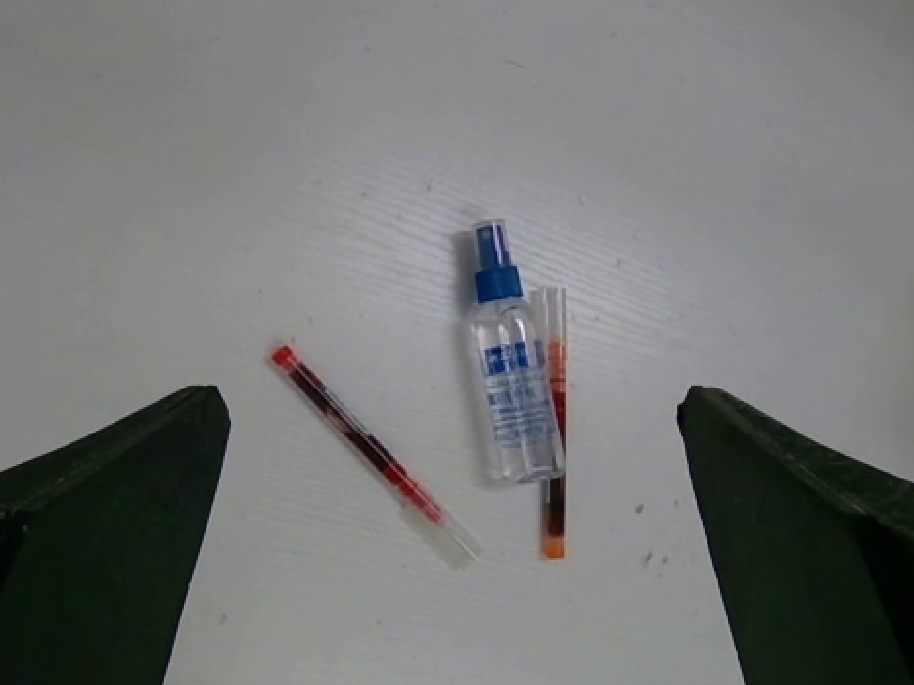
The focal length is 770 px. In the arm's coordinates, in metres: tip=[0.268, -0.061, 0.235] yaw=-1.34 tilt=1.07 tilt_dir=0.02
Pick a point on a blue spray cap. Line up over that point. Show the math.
Blue spray cap: at (498, 278)
Where the gripper would land: (299, 416)
Gap right in the picture ≈ 0.091 m
Gap up in the picture ≈ 0.067 m
Picture right, in the arm's axes = (cos(yaw), sin(yaw)) = (cos(-1.34), sin(-1.34)) = (0.229, -0.973)
Picture up, in the arm's axes = (-sin(yaw), cos(yaw)) = (0.973, 0.229)
Move = gap right · picture right + gap up · picture up = 0.091 · (0.229, -0.973) + 0.067 · (0.973, 0.229) = (0.086, -0.073) m
Goal = tip + move = (0.268, -0.061) + (0.086, -0.073) = (0.354, -0.134) m
Length of the move = √(0.086² + (-0.073)²) = 0.113 m
Lined up to begin with (within 0.02 m)? 0.113 ≥ 0.02, so no
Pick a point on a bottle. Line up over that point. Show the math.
Bottle: at (527, 455)
Where the gripper would land: (299, 416)
Gap right in the picture ≈ 0.107 m
Gap up in the picture ≈ -0.019 m
Picture right, in the arm's axes = (cos(yaw), sin(yaw)) = (cos(-1.34), sin(-1.34)) = (0.229, -0.973)
Picture up, in the arm's axes = (-sin(yaw), cos(yaw)) = (0.973, 0.229)
Move = gap right · picture right + gap up · picture up = 0.107 · (0.229, -0.973) + (-0.019) · (0.973, 0.229) = (0.006, -0.108) m
Goal = tip + move = (0.268, -0.061) + (0.006, -0.108) = (0.274, -0.169) m
Length of the move = √(0.006² + (-0.108)²) = 0.108 m
Lined up to begin with (within 0.02 m)? 0.108 ≥ 0.02, so no
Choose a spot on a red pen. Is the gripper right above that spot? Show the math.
Red pen: at (431, 521)
Where the gripper would land: (299, 416)
Gap right in the picture ≈ 0.065 m
Gap up in the picture ≈ -0.051 m
Picture right, in the arm's axes = (cos(yaw), sin(yaw)) = (cos(-1.34), sin(-1.34)) = (0.229, -0.973)
Picture up, in the arm's axes = (-sin(yaw), cos(yaw)) = (0.973, 0.229)
Move = gap right · picture right + gap up · picture up = 0.065 · (0.229, -0.973) + (-0.051) · (0.973, 0.229) = (-0.035, -0.075) m
Goal = tip + move = (0.268, -0.061) + (-0.035, -0.075) = (0.233, -0.136) m
Length of the move = √((-0.035)² + (-0.075)²) = 0.083 m
Lined up (within 0.02 m)? 0.083 ≥ 0.02, so no
